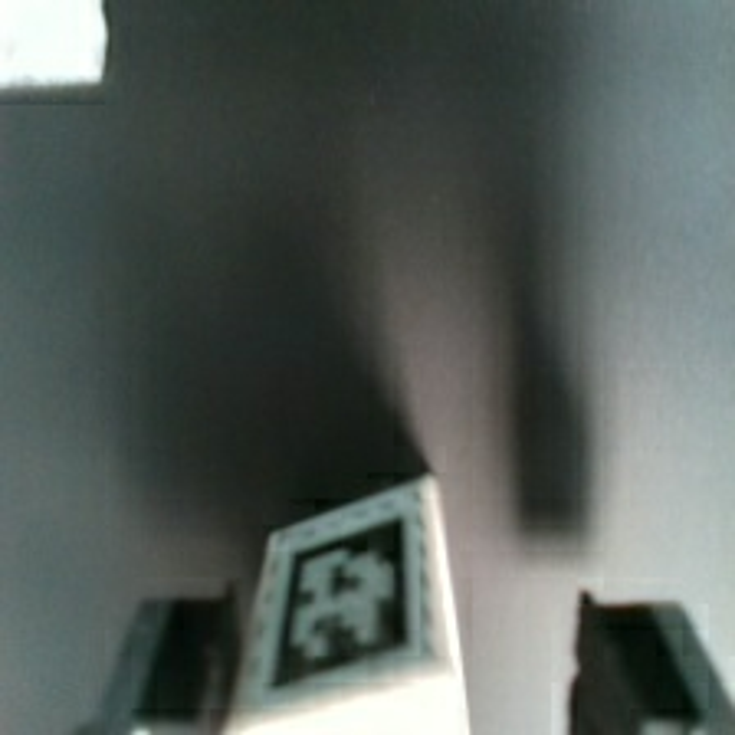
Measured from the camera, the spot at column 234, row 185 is eight centimetres away.
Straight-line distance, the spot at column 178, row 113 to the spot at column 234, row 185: one centimetre.
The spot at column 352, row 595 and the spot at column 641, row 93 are six centimetres apart.
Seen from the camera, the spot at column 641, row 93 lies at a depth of eight centimetres.
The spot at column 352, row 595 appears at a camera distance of eight centimetres.
